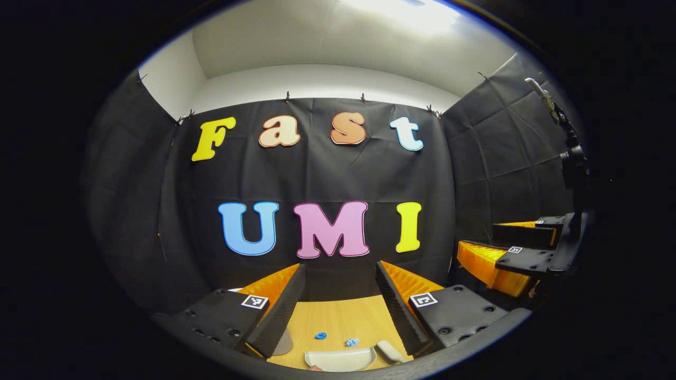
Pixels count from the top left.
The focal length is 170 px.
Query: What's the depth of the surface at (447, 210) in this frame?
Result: around 83 centimetres
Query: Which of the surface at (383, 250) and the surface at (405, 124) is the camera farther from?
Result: the surface at (405, 124)
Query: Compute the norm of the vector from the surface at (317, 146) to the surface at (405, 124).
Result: around 56 centimetres
